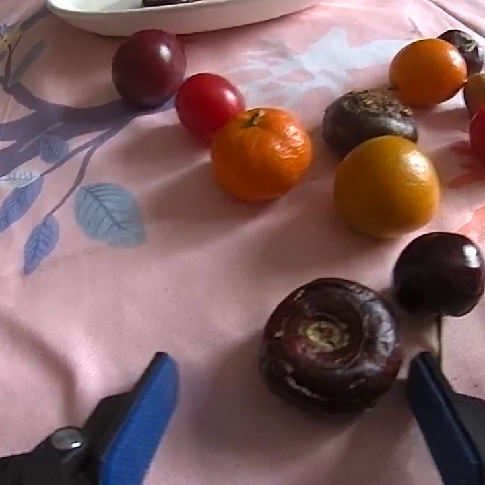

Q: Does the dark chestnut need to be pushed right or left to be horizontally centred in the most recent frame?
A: left
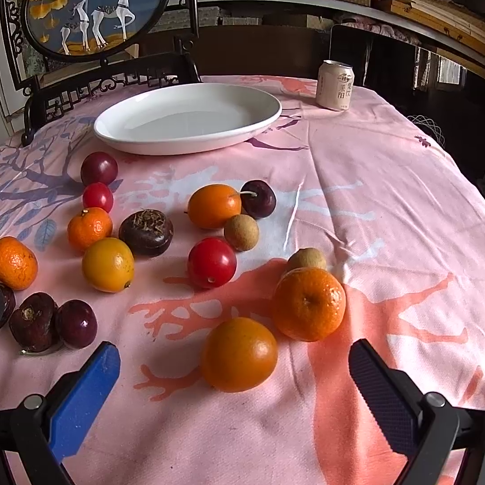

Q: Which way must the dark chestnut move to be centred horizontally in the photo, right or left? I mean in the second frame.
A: right
